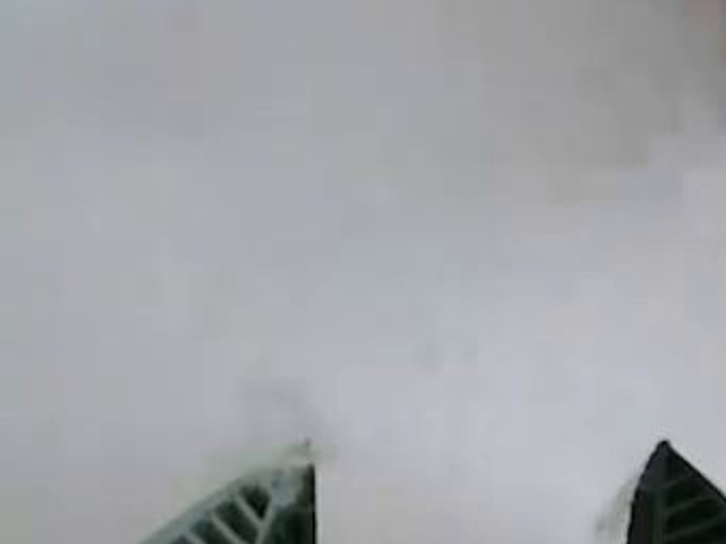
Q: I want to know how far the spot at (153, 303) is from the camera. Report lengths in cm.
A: Around 25.8 cm.
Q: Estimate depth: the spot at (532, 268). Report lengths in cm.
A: Around 24.4 cm.
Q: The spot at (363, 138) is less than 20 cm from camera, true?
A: No.
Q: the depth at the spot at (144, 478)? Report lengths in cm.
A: Around 27.0 cm.
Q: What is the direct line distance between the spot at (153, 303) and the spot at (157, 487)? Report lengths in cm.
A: Around 5.4 cm.
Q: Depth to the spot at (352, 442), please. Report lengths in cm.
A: Around 26.0 cm.
